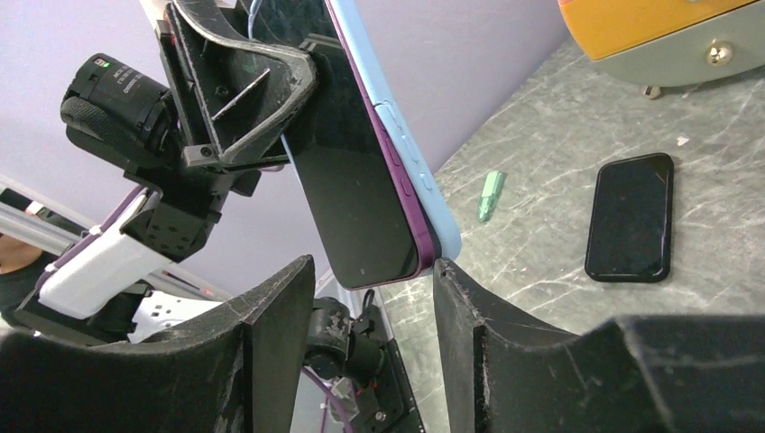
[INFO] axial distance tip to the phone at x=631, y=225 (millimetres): 172
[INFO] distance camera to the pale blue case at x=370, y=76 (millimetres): 155
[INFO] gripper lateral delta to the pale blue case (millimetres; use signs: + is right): -2
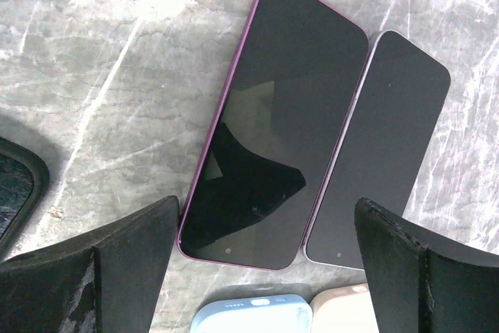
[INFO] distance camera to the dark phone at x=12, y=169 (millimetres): 115
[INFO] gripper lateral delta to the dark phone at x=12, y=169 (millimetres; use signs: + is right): -97
